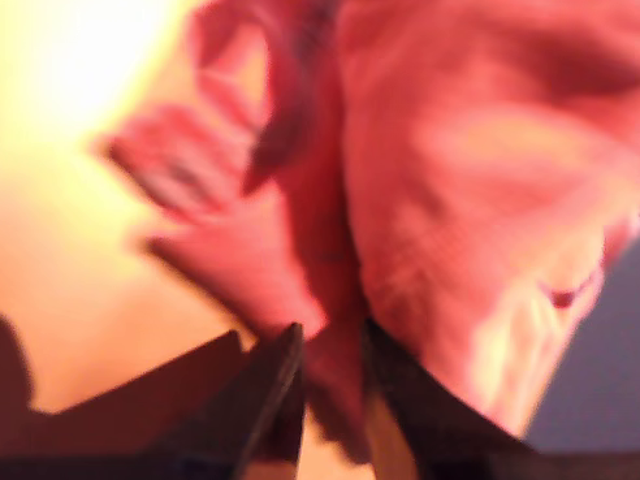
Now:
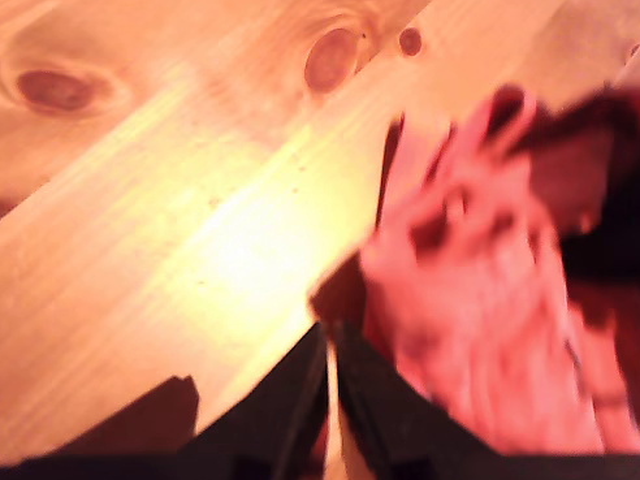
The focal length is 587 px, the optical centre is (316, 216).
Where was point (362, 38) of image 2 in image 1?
out of view
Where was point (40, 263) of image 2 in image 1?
out of view
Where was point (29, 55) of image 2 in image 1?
out of view
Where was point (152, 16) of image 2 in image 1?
out of view
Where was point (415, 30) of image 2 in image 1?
out of view
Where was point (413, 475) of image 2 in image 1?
on the gripper
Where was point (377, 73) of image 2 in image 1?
out of view
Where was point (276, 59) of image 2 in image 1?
out of view
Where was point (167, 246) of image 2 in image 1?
out of view
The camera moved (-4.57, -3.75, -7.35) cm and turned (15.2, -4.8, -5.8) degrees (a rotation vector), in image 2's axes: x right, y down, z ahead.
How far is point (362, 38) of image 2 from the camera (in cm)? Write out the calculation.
Match in image 1: out of view, so can't triangulate
Depth ≈ 25.9 cm
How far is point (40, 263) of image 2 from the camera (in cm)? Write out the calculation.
Match in image 1: out of view, so can't triangulate
Depth ≈ 19.6 cm
